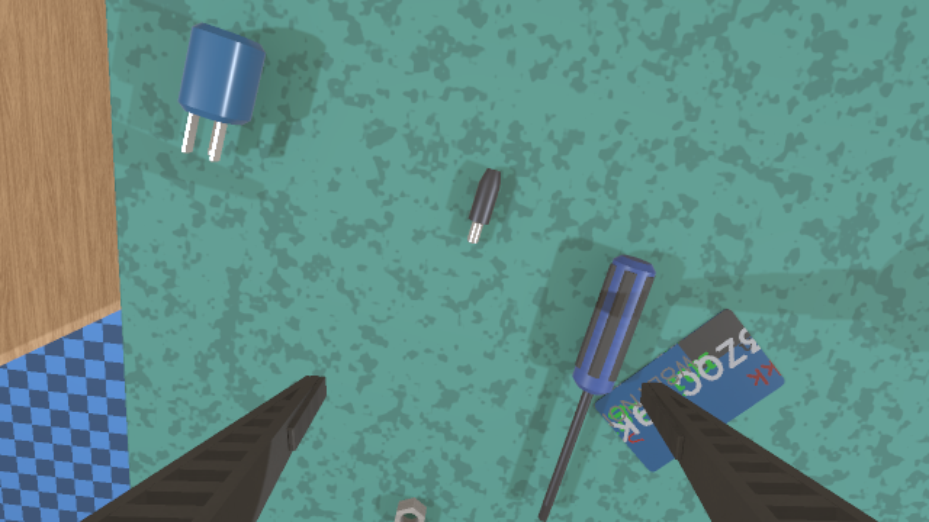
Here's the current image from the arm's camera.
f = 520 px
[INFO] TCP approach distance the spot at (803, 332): 10.5 cm
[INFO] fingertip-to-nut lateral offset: 3.7 cm left
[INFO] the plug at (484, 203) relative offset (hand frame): 0.2 cm right, 4.6 cm up, 9.6 cm forward
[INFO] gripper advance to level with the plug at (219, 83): 7.7 cm
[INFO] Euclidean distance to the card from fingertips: 16.3 cm
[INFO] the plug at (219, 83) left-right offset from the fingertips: 10.9 cm left
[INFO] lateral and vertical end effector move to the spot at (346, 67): 6.3 cm left, 10.8 cm up
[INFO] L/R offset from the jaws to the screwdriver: 5.9 cm right
